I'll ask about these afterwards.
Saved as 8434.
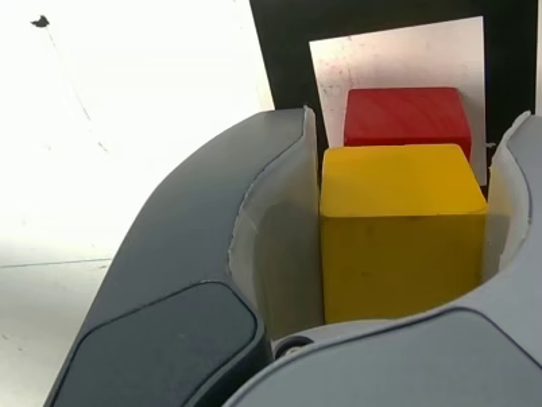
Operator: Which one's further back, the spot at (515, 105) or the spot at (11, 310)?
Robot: the spot at (11, 310)
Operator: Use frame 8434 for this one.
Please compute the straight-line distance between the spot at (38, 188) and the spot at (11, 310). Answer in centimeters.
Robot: 9.1 centimetres
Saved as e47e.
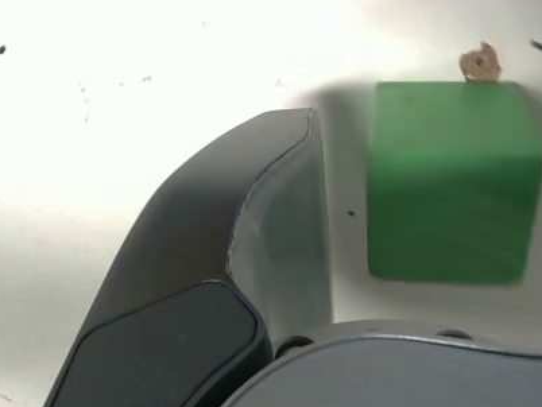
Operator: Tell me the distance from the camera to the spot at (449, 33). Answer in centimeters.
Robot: 13.8 centimetres
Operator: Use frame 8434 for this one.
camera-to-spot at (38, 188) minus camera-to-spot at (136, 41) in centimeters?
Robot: 5.0 centimetres
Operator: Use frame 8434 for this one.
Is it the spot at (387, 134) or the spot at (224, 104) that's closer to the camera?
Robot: the spot at (387, 134)
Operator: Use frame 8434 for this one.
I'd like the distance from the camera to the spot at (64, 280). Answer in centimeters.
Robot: 28.1 centimetres
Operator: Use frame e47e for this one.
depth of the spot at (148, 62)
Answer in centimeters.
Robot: 16.3 centimetres
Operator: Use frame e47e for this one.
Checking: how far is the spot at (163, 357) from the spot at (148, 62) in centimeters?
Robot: 11.6 centimetres
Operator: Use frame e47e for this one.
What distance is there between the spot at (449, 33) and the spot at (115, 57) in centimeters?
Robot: 10.1 centimetres
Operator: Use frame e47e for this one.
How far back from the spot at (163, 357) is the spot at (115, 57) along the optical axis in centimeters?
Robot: 9.5 centimetres
